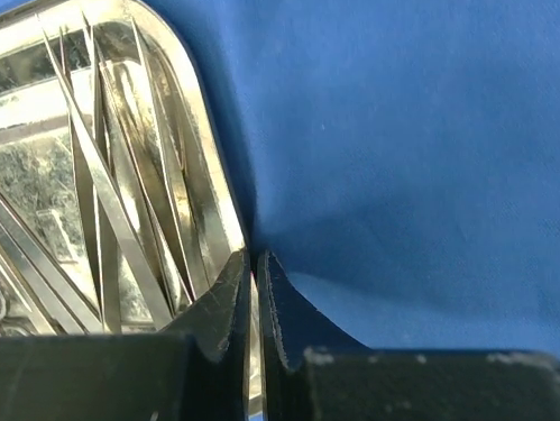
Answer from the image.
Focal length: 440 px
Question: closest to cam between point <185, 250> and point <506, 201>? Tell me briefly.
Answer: Point <506, 201> is nearer the lens.

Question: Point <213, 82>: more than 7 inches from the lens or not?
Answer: No

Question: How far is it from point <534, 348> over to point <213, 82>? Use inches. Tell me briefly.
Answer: Around 4.9 inches.

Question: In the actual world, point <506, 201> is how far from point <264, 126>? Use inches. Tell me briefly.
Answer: The distance is about 2.7 inches.

